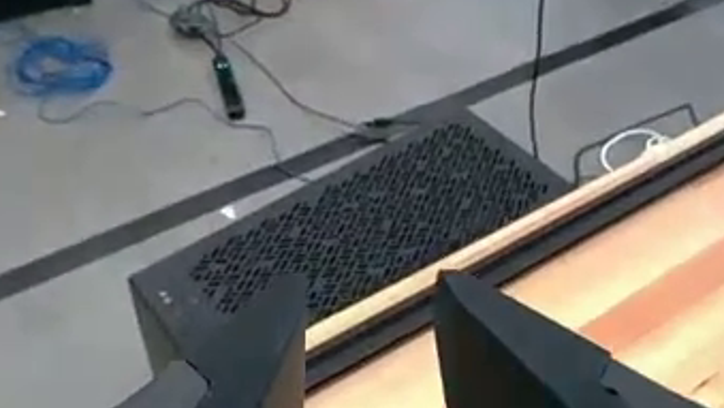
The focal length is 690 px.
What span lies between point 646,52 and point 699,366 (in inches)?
82.85

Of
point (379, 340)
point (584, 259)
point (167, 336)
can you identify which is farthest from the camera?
point (167, 336)

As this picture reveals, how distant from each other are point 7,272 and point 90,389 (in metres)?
0.396

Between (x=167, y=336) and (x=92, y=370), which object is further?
(x=92, y=370)

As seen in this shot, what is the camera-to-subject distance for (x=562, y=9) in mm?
2513

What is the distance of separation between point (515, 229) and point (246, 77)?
1683mm

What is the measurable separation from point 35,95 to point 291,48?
80.2cm

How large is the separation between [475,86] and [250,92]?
69.0 cm

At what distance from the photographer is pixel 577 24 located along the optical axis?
8.041ft

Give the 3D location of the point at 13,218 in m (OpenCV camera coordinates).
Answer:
(-0.864, 0.037, 1.650)

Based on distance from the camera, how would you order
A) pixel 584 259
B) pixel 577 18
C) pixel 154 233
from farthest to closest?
pixel 577 18
pixel 154 233
pixel 584 259

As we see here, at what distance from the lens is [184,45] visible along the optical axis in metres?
2.189

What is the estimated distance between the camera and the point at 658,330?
1.621 ft

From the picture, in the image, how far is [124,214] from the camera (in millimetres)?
1686

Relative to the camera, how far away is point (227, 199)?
5.745 ft

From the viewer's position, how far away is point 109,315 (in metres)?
1.489

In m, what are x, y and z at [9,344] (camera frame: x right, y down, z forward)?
(-0.749, 0.299, 1.417)

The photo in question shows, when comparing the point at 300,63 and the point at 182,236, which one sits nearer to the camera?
the point at 182,236

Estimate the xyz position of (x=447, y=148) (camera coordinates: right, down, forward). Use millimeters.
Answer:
(128, -86, 1075)

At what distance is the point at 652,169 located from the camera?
23.52 inches

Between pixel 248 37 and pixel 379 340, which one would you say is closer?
pixel 379 340

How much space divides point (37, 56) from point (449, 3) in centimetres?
141.1

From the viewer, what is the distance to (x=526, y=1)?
2.533 m
